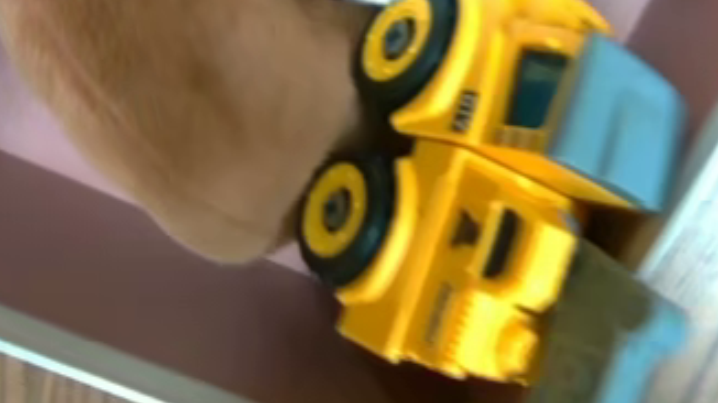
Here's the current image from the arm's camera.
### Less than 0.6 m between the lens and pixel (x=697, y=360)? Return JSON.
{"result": true}

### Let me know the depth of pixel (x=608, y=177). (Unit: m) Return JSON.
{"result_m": 0.138}

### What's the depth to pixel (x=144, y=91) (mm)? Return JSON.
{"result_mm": 168}

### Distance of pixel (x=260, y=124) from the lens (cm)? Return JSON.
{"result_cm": 17.0}

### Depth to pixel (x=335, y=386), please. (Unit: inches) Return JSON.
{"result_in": 8.8}

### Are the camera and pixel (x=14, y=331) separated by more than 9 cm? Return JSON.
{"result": true}

